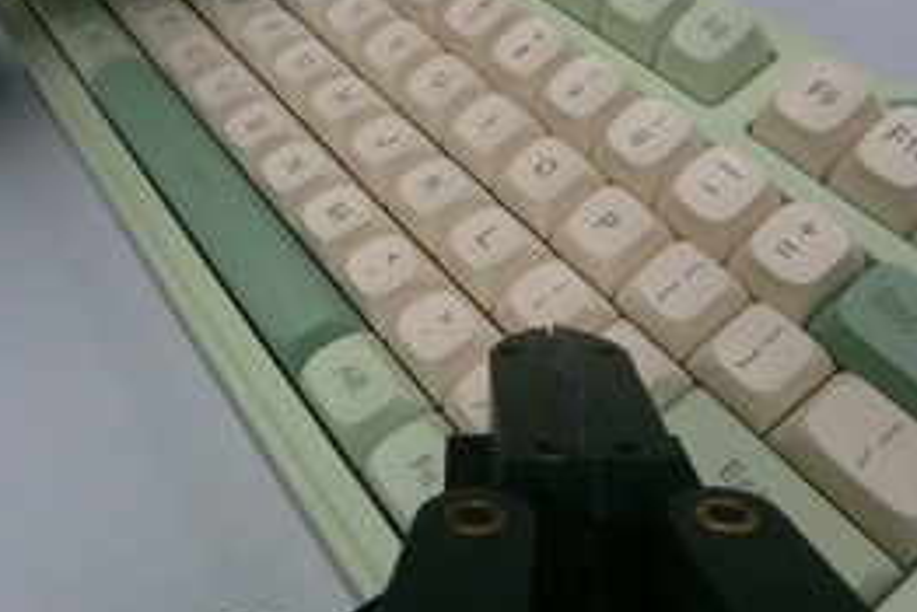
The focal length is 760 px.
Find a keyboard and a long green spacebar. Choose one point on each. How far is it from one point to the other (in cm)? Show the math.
Keyboard: pixel (456, 134), depth ~ 16.6 cm
Long green spacebar: pixel (299, 309), depth ~ 15.2 cm
Difference in the image plane ~ 5.0 cm
Depth difference = 16.6 - 15.2 = 1.4 cm
Straight-line distance = sqrt(difference in the image plane**2 + depth difference**2) = sqrt(5.0**2 + 1.4**2) = 5.2 cm
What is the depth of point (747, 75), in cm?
15.9
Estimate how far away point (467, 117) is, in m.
0.167
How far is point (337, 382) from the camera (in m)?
0.142
